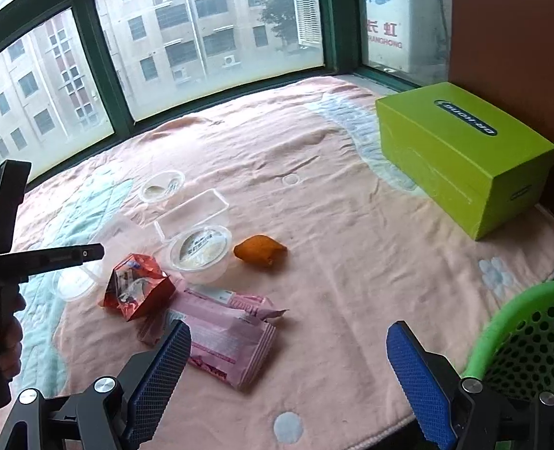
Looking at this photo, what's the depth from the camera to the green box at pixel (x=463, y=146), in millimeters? 247mm
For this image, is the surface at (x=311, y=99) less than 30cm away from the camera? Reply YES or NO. NO
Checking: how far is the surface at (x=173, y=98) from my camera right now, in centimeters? 68.9cm
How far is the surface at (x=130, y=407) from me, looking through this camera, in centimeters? 6.3cm
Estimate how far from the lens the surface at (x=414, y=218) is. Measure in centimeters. 30.6cm
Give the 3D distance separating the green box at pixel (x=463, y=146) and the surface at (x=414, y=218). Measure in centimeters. 9.9cm
